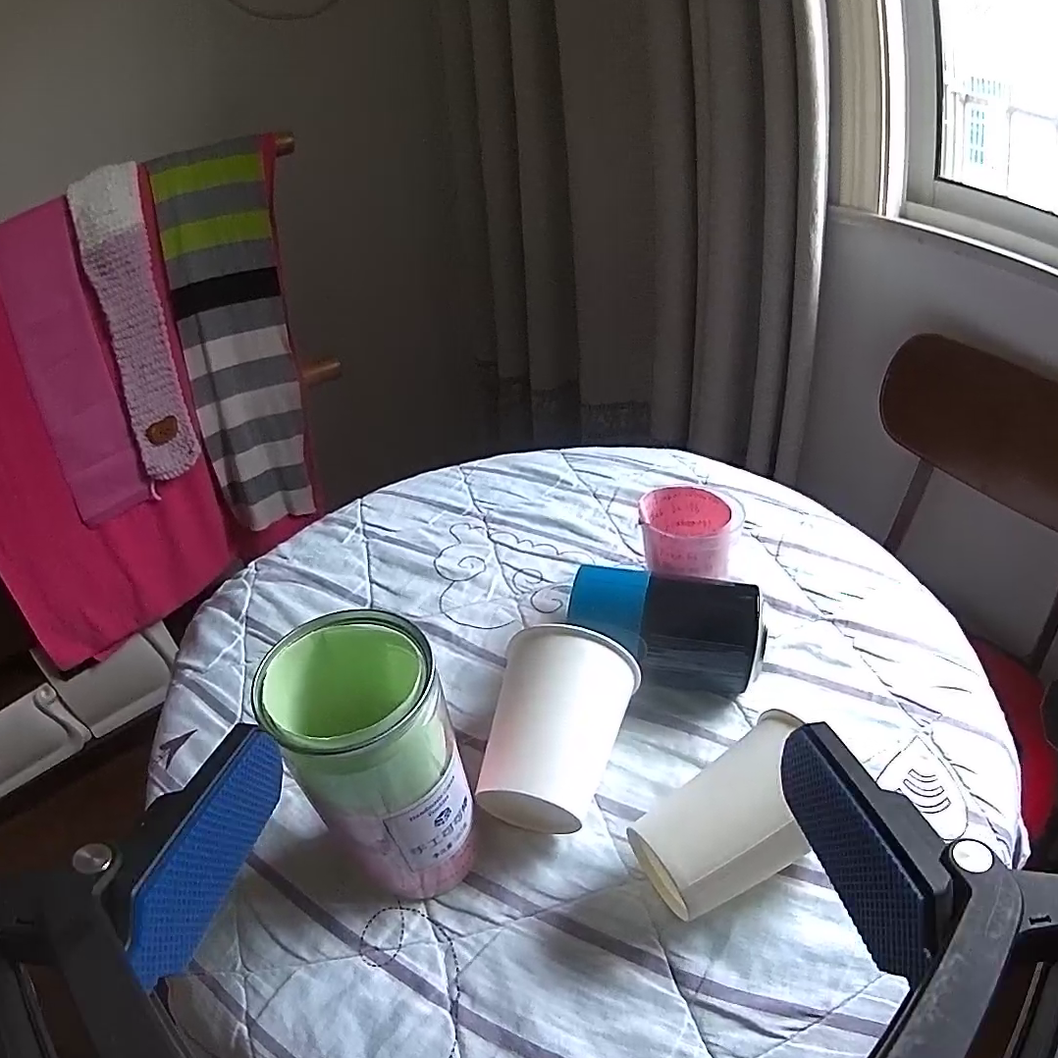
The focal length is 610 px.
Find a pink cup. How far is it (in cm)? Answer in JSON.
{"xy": [686, 532], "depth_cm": 38.4}
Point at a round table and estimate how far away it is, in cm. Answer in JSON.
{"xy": [542, 1037], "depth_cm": 19.4}
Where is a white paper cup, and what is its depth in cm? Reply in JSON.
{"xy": [714, 826], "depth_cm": 22.0}
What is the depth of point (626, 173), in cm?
89.3
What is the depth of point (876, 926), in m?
0.065
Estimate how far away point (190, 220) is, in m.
0.781
